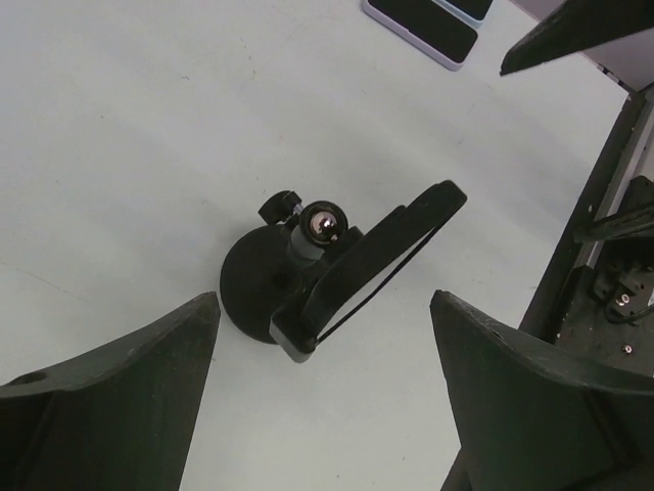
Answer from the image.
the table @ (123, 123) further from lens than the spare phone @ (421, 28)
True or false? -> false
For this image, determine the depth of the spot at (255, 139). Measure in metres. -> around 0.414 m
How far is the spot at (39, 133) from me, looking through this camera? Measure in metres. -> around 0.364 m
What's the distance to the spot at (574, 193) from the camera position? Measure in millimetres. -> around 497 mm
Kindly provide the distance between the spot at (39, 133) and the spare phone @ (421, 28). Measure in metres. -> around 0.442 m
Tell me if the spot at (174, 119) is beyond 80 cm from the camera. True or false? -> false
